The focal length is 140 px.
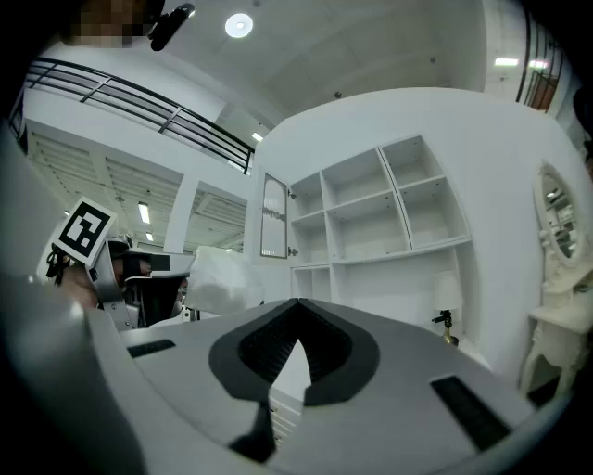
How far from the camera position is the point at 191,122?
1645mm

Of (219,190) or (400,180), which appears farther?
(219,190)

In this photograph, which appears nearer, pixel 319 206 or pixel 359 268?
pixel 359 268

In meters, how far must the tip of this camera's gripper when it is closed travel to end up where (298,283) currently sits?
0.845

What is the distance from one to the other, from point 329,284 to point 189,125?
312.5 centimetres

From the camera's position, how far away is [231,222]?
128.47 inches

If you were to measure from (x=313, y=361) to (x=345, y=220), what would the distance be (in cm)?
97.1

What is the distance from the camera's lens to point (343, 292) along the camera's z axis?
2.600 ft

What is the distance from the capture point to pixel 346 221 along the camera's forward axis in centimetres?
98.3

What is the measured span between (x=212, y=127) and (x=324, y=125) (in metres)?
2.135

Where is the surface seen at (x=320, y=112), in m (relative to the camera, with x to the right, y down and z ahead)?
(0.294, -1.641, 1.531)

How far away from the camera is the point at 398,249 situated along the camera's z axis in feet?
2.408

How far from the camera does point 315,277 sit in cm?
104.0

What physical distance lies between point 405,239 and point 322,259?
60.3 centimetres

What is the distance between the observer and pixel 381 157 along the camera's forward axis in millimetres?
676

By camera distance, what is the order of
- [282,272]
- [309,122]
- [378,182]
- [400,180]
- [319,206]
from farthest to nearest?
[309,122], [282,272], [319,206], [378,182], [400,180]

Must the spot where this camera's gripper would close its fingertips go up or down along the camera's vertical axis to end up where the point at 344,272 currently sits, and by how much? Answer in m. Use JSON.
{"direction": "down", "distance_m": 0.194}

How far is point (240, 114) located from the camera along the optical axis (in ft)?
9.806

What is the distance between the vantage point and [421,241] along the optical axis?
2.143 ft

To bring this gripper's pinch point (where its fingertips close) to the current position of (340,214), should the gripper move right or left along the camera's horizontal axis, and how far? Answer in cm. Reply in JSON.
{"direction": "right", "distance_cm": 28.4}

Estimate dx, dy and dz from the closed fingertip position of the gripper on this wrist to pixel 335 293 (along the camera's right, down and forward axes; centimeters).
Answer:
(21.2, 27.2, 61.3)

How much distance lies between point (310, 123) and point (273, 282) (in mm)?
2024

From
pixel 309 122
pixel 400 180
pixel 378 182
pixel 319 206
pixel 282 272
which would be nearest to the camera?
pixel 400 180

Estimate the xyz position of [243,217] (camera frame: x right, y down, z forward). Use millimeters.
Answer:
(-1271, -387, 3092)

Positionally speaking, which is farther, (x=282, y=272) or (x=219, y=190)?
(x=219, y=190)

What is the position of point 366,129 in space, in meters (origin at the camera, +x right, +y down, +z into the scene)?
(0.631, -0.972, 1.044)

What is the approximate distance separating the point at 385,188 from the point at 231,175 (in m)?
2.126
